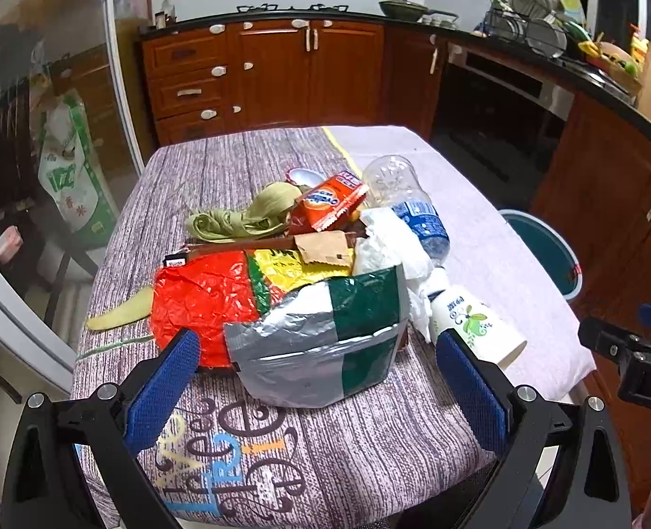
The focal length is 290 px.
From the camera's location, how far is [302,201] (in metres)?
0.266

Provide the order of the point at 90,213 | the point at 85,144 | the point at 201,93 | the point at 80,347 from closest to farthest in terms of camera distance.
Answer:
the point at 80,347
the point at 85,144
the point at 90,213
the point at 201,93

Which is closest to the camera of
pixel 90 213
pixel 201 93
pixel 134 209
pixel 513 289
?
pixel 513 289

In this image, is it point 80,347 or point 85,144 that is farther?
point 85,144

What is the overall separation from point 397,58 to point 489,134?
70.2 cm

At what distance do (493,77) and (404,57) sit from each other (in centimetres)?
58.1

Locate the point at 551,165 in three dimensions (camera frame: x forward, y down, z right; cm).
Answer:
(61.5, -27.4, 65.8)

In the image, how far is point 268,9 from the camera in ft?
3.659

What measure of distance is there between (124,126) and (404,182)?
1134mm

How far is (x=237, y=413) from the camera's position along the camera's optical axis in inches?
8.00

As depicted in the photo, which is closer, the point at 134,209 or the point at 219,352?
the point at 219,352

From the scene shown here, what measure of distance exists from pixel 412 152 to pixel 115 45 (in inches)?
43.61

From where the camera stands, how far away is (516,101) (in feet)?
2.144

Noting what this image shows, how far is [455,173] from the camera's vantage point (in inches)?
18.95

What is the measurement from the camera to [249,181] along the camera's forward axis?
420 mm

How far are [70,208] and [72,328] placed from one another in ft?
1.429

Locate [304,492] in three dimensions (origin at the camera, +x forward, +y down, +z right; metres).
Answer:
(0.156, 0.159, -0.013)

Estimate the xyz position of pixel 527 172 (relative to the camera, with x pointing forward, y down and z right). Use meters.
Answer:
(0.716, -0.277, 0.634)

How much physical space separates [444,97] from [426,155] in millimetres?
707

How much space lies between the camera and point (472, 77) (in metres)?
0.791

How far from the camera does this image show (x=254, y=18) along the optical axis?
3.113 ft

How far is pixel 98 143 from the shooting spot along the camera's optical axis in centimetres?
80.0

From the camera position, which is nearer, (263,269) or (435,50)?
(263,269)
